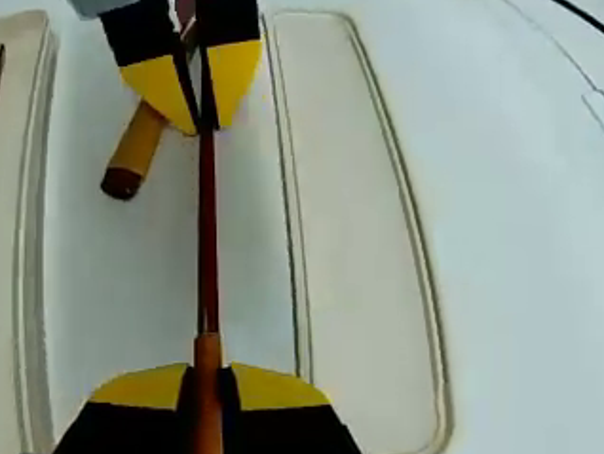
Operator: Depth reading at the surface at (44, 48) (cm)?
Robot: That's 16.7 centimeters.
Operator: The surface at (386, 179) is how far from the camera (cm)?
Robot: It's roughly 17.0 centimeters from the lens.
Operator: Along the viewing direction, how far away is the surface at (259, 183) (cm)?
Robot: Maybe 15.8 centimeters.
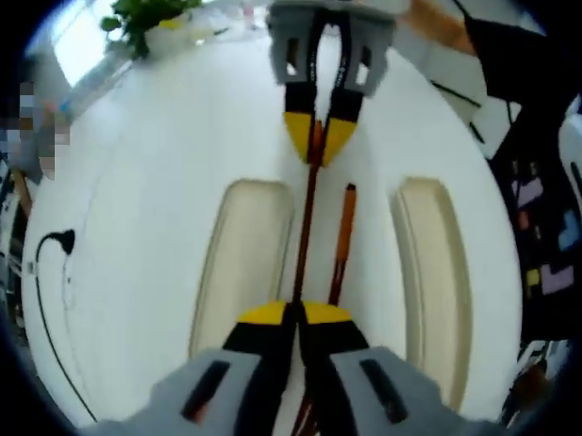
Operator: Depth reading at the surface at (219, 126) (cm)?
Robot: That's 18.7 centimeters.
Operator: The surface at (440, 94) is how far from the camera (cm)?
Robot: It's roughly 23.5 centimeters from the lens.
Operator: Along the viewing direction, how far away is the surface at (311, 190) (cm)?
Robot: Maybe 14.7 centimeters.
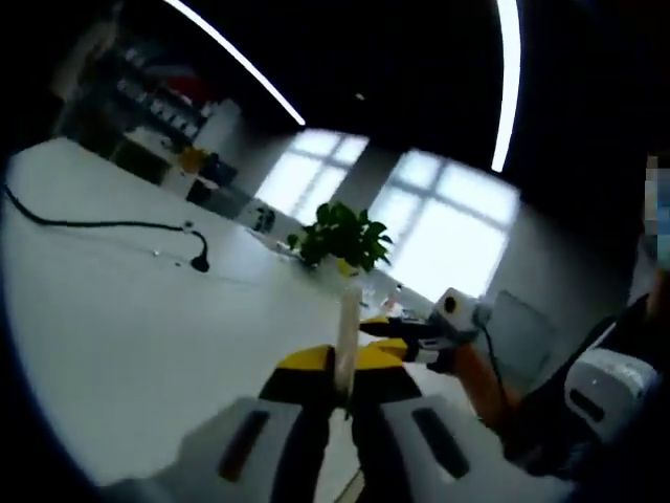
Operator: Depth reading at the surface at (185, 160) (cm)?
Robot: That's 200.4 centimeters.
Operator: The surface at (506, 243) is how far from the camera (cm)?
Robot: It's roughly 200.7 centimeters from the lens.
Operator: Along the viewing direction, how far away is the surface at (266, 323) (cm)?
Robot: Maybe 32.3 centimeters.
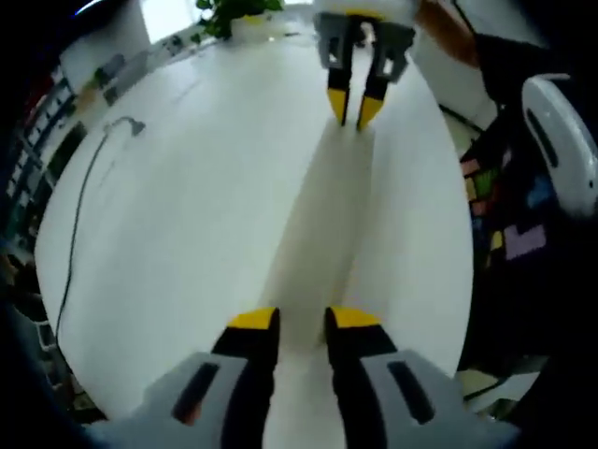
Operator: Depth reading at the surface at (452, 121) (cm)?
Robot: That's 155.6 centimeters.
Operator: The surface at (251, 281) is how far from the camera (cm)?
Robot: It's roughly 15.8 centimeters from the lens.
Operator: Along the viewing direction, how far away is the surface at (164, 150) (cm)?
Robot: Maybe 23.0 centimeters.
